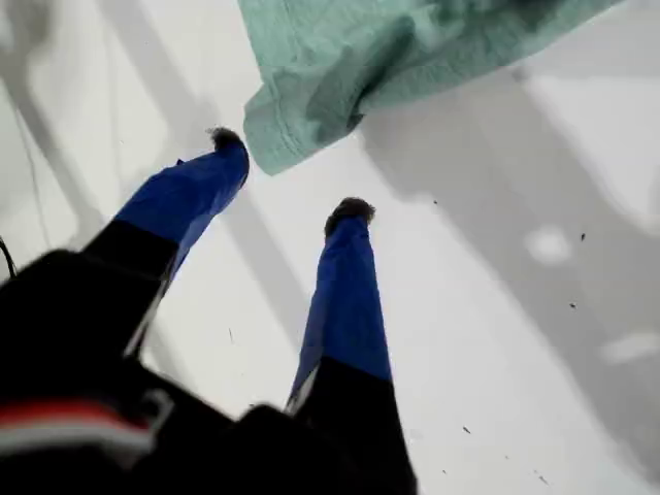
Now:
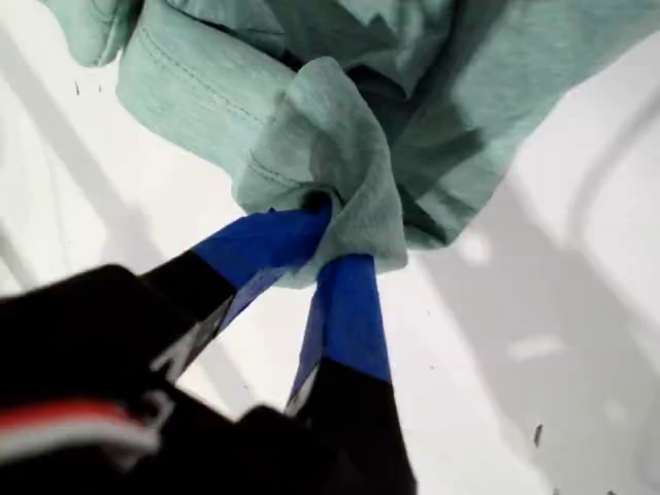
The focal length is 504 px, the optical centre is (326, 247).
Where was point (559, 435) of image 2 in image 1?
out of view
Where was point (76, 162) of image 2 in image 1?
[137, 42]
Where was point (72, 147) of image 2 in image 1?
[134, 23]
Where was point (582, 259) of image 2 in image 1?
out of view
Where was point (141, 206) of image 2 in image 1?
[212, 100]
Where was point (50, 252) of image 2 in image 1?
[99, 155]
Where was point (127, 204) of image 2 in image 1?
[194, 97]
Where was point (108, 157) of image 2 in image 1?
[177, 34]
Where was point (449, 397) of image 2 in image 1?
[593, 365]
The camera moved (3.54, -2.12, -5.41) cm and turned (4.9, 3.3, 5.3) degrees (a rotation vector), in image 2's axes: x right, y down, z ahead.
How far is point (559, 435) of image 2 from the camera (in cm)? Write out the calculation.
In image 1: out of view, so can't triangulate
Estimated depth ≈ 23.1 cm
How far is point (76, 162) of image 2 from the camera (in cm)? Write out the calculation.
In image 1: (137, 42)
Lens distortion: small
Without the rotation = (137, 42) rotated by (-4.9, -3.3, -5.3) degrees = (93, 106)
Shift in y = 106 - 162 = -56 px
Pixels from centre = 106 - 247 = -141 px
Depth = (focal length × move down - pixels from centre × move ahead) / shift = (504 × (-2.12) - (-141) × (-5.41)) / (-56) = (-1068.48 - 762.81) / (-56) = -1831.29 / (-56) = 32.7 cm
